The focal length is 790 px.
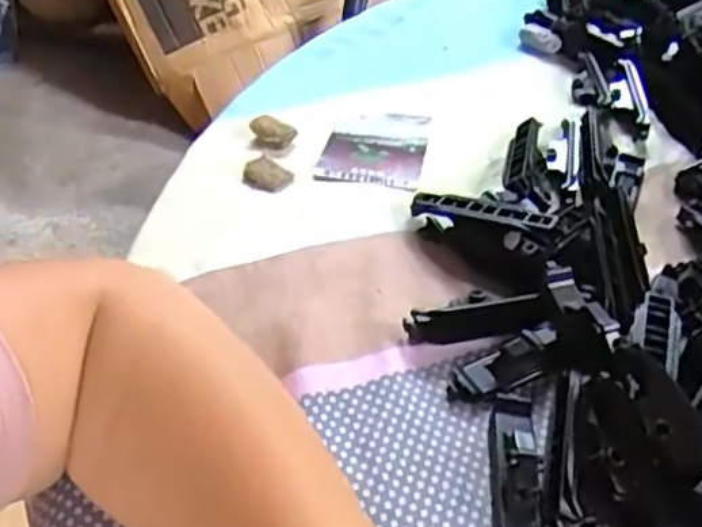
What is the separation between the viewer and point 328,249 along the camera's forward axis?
0.412 m

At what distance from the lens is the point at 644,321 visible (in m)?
0.381

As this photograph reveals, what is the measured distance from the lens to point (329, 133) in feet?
1.665

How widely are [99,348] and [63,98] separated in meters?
2.027

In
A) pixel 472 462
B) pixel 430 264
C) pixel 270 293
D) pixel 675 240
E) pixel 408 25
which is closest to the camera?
pixel 472 462

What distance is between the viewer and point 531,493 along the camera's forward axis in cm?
31.4

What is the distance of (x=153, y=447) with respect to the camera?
0.271 m

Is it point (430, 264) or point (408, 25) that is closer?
point (430, 264)

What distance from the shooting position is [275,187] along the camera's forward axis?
464mm

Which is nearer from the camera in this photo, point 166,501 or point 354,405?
point 166,501

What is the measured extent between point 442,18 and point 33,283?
0.449 metres

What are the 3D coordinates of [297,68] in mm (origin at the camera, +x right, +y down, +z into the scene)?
(-40, -144, 585)

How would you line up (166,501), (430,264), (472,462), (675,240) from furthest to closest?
1. (675,240)
2. (430,264)
3. (472,462)
4. (166,501)

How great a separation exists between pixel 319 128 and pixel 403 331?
0.175 m

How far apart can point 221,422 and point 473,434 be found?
12.4 centimetres

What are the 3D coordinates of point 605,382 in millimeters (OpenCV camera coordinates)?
(110, 52, 356)

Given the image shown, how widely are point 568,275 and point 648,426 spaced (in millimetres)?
95

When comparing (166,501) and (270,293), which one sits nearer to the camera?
(166,501)

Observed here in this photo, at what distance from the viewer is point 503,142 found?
0.505 metres

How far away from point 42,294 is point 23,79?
6.805 feet

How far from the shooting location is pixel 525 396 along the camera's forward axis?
36.2 centimetres

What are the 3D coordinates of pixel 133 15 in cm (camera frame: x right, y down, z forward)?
(-61.4, -69.8, 219.1)

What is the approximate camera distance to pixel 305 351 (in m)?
0.363
